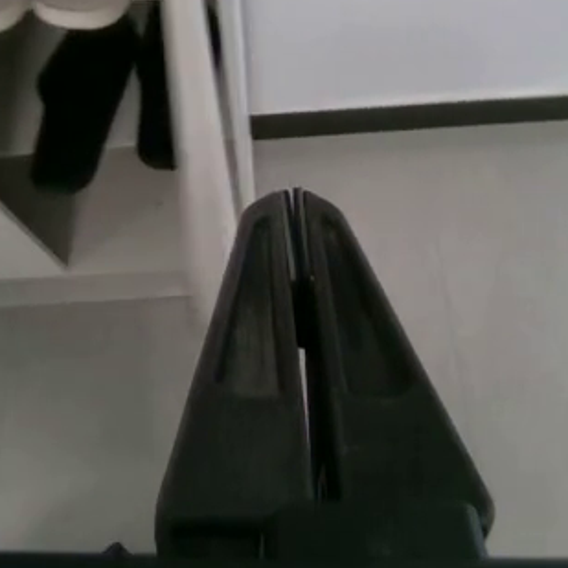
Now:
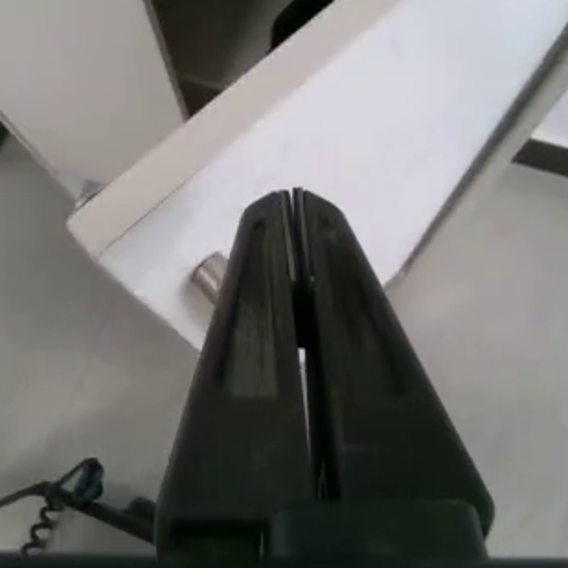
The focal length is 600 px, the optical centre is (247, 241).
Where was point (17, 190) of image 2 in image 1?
out of view
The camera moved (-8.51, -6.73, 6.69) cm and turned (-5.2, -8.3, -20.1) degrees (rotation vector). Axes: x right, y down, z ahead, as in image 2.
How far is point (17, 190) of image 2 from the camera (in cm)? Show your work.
Match in image 1: out of view, so can't triangulate
Depth by eye ≈ 101.8 cm
